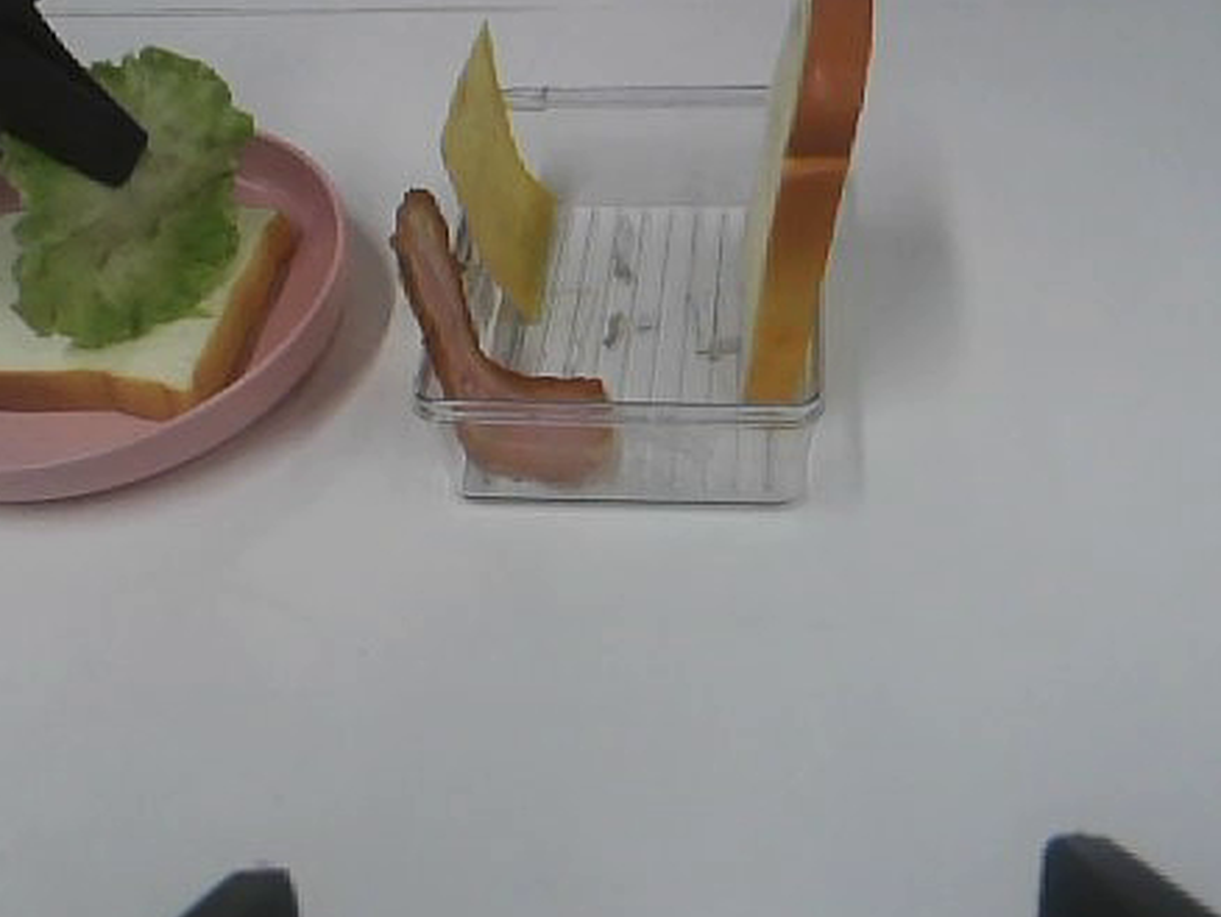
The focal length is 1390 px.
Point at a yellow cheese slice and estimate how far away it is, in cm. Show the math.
Pixel: (508, 204)
Edge pixels: (460, 73), (543, 301)
Size in pixels = sqrt((543 - 460)^2 + (301 - 73)^2) = 243 px
True size: about 9.1 cm
Depth = focal length * true size / size in pixels = 1390 * 9.1 / 243 = 52.1 cm
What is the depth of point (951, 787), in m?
0.398
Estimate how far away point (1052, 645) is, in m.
0.429
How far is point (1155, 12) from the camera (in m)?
0.660
